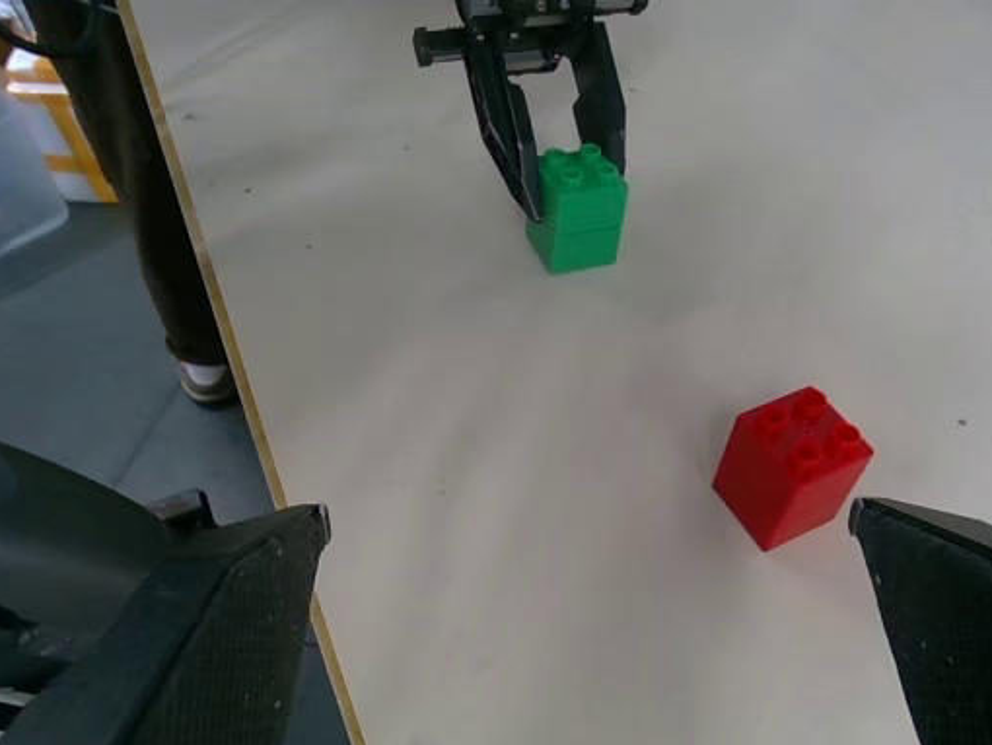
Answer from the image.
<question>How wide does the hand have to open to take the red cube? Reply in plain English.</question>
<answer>Looks like 46 mm.</answer>
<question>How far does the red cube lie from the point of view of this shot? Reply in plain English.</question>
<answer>I'd say 221 mm.</answer>
